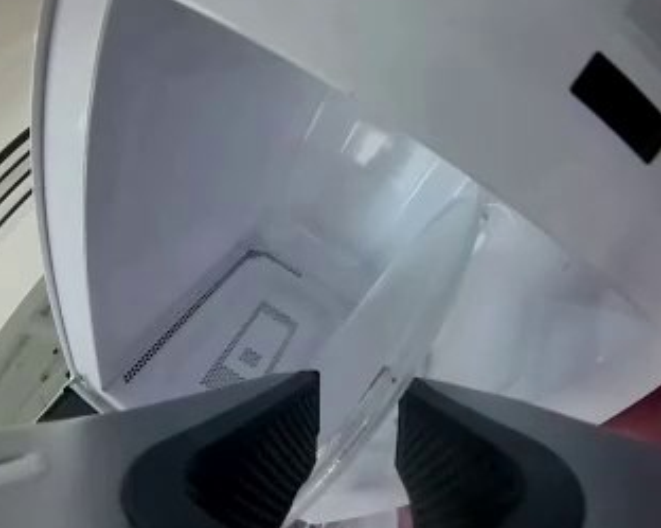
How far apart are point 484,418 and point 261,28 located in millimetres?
105

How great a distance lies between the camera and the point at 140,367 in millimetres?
256

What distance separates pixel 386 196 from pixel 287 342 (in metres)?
0.207

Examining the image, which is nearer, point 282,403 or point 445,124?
point 445,124

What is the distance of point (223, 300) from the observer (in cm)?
35.9

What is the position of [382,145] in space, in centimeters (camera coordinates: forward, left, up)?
(31.7, -5.4, 12.4)

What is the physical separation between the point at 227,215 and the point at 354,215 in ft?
0.488

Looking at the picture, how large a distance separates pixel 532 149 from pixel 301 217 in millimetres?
355

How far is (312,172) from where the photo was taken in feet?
1.179

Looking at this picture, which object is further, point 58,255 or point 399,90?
point 58,255

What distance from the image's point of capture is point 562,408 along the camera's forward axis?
0.096 meters

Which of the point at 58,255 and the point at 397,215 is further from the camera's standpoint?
the point at 397,215

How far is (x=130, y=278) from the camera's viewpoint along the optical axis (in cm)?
18.1

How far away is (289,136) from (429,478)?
1.026 feet

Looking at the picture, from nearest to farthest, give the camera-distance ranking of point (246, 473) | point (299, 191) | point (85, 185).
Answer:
point (246, 473)
point (85, 185)
point (299, 191)

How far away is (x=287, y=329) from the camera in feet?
1.285

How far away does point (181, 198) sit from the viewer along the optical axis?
187mm

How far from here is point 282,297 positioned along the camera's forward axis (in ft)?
1.355

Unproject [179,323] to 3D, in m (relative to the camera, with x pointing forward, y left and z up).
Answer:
(0.302, 0.148, -0.060)

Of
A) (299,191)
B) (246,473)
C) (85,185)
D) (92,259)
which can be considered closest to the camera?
(246,473)

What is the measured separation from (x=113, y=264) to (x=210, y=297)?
19.6 cm

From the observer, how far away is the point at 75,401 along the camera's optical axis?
21.8 centimetres

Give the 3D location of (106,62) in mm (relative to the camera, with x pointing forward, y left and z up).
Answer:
(77, 70, 59)
